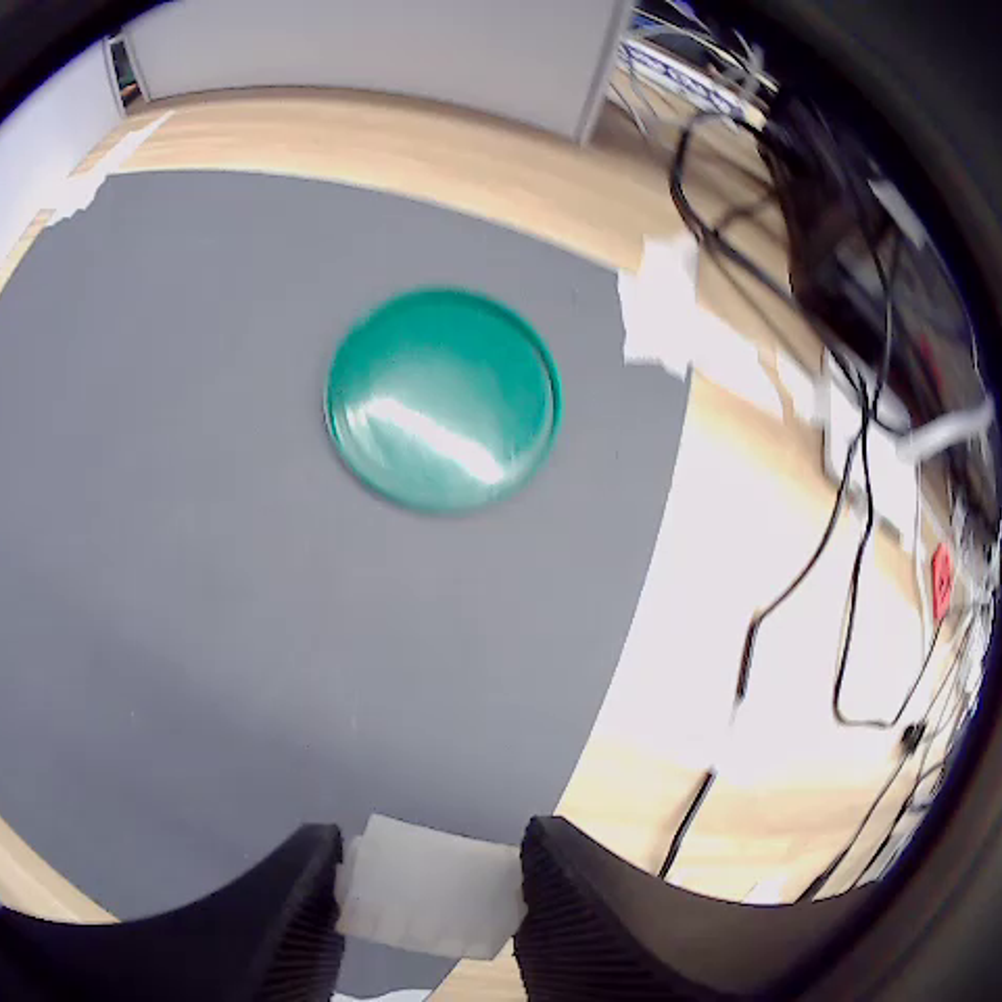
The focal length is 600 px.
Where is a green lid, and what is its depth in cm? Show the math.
Pixel: (443, 399)
Edge pixels: (326, 401), (560, 401)
Size in the image = 560 - 326 = 234 px
True size ≈ 8.6 cm
Distance = focal length · true size / size in the image = 600 · 8.6 / 234 = 22.1 cm
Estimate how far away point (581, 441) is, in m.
0.22
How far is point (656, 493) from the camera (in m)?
0.21
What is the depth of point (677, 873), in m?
0.19
